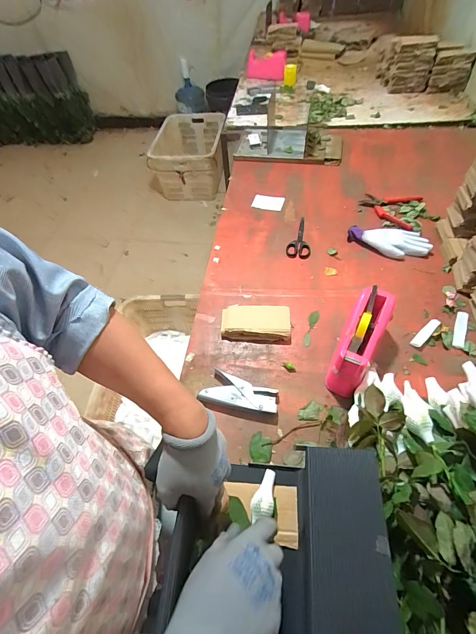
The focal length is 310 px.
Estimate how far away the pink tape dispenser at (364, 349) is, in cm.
62.0
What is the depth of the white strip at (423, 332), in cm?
67.1
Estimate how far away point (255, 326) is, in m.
0.693
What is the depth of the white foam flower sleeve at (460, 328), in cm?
66.7
